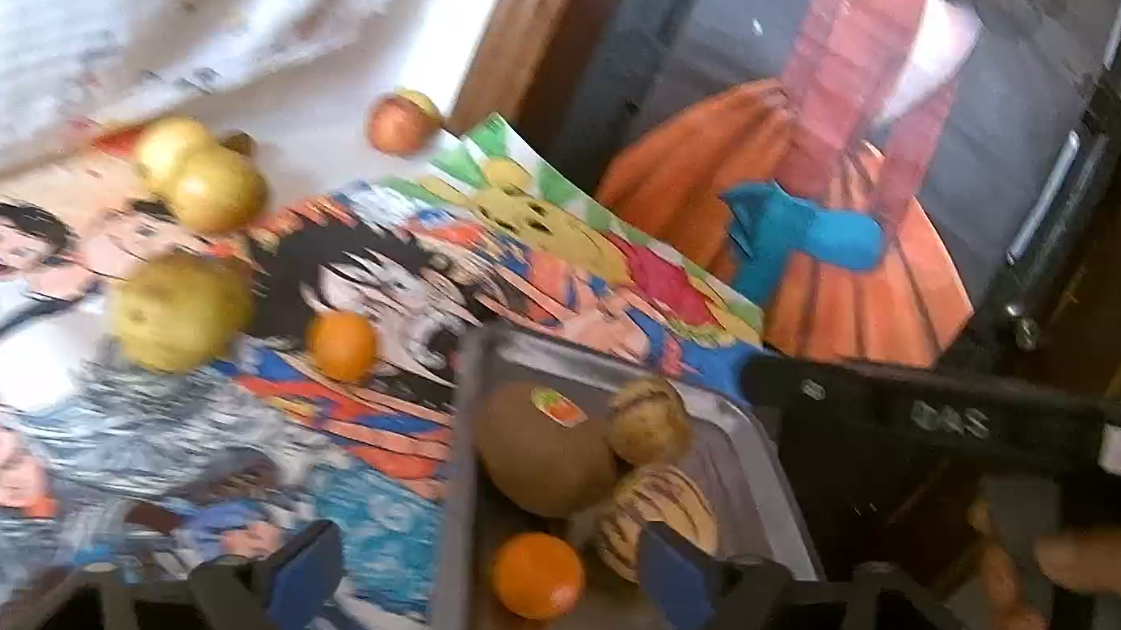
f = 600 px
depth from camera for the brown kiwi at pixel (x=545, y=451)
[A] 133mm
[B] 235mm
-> B
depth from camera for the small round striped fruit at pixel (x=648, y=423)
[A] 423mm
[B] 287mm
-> B
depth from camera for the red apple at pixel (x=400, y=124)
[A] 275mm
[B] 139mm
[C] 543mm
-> C
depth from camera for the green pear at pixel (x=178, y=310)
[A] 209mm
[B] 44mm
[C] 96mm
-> A
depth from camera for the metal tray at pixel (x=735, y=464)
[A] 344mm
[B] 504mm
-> A
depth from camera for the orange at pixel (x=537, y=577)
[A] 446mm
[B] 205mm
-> B
